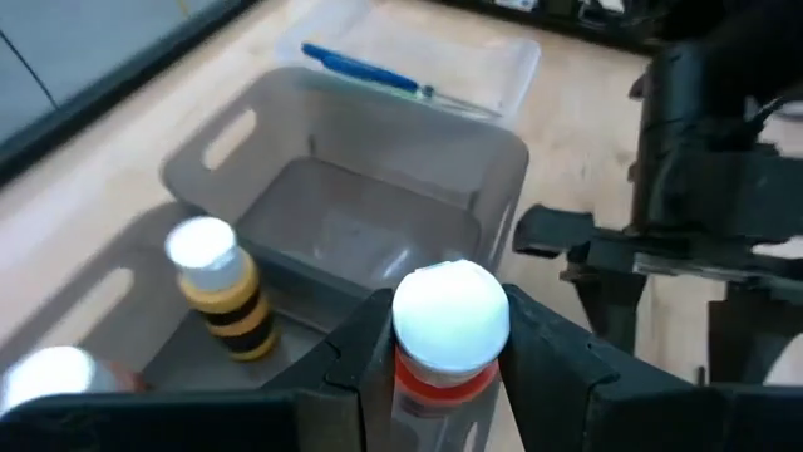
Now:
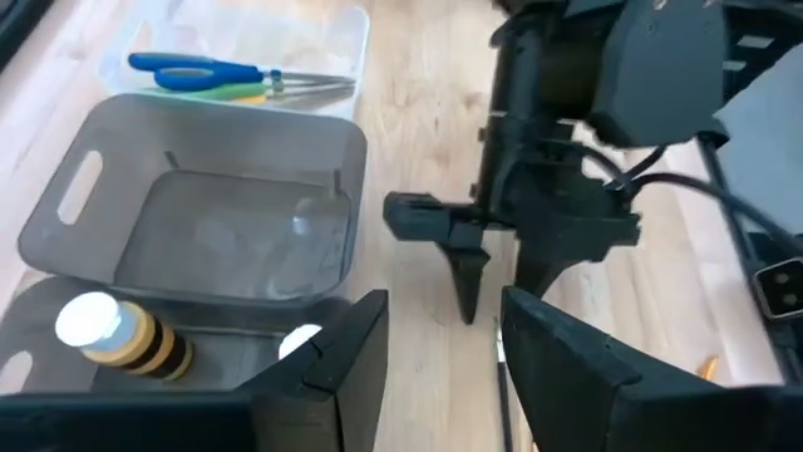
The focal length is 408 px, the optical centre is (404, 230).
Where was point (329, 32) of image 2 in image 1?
[483, 70]
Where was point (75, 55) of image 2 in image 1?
[252, 51]
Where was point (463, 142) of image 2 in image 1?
[612, 194]
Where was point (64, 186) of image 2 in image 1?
[217, 132]
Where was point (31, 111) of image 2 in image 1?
[206, 85]
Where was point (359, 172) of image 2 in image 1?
[508, 186]
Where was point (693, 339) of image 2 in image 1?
out of view
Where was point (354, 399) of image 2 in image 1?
on the gripper
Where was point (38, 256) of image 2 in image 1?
[174, 185]
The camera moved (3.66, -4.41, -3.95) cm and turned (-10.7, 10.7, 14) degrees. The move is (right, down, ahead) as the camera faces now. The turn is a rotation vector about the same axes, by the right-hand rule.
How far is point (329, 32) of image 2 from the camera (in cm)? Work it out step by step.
Same point in image 1: (483, 70)
Lens distortion: small
Corrected for the turn = (483, 70) rotated by (10.7, -10.7, -14) degrees = (356, -30)
Parallax in y = -30 − 32 = -62 px
Pixels from centre = -30 − 230 = -260 px
Depth = (focal length × move down − pixels from centre × move ahead) ÷ parallax = (408 × (-4.41) − (-260) × (-3.95)) ÷ (-62) = (-1799.28 − 1027) ÷ (-62) = -2826.28 ÷ (-62) = 45.6 cm
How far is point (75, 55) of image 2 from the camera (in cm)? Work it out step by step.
Same point in image 1: (252, 51)
Lens distortion: small
Corrected for the turn = (252, 51) rotated by (10.7, -10.7, -14) degrees = (75, -12)
Parallax in y = -12 − 55 = -67 px
Pixels from centre = -12 − 230 = -242 px
Depth = (focal length × move down − pixels from centre × move ahead) ÷ parallax = (408 × (-4.41) − (-242) × (-3.95)) ÷ (-67) = (-1799.28 − 955.9) ÷ (-67) = -2755.18 ÷ (-67) = 41.1 cm
